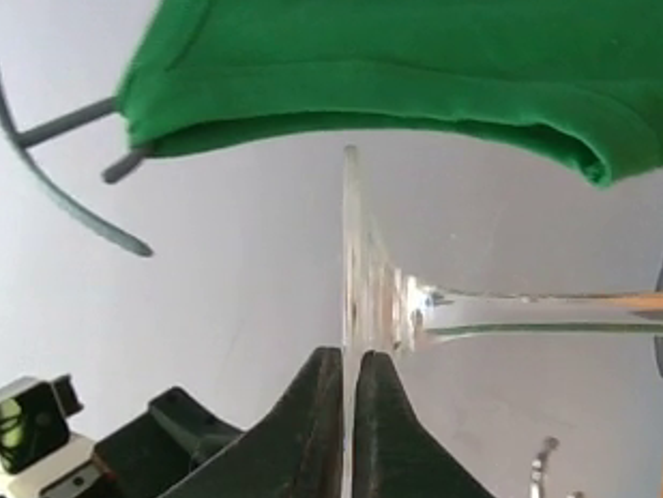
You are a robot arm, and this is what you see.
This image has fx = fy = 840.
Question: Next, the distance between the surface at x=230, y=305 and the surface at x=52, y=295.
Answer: roughly 6.5 inches

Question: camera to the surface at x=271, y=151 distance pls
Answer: roughly 31.0 inches

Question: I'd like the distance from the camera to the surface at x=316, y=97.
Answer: roughly 13.0 inches

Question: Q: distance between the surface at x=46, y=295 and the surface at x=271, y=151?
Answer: roughly 9.8 inches

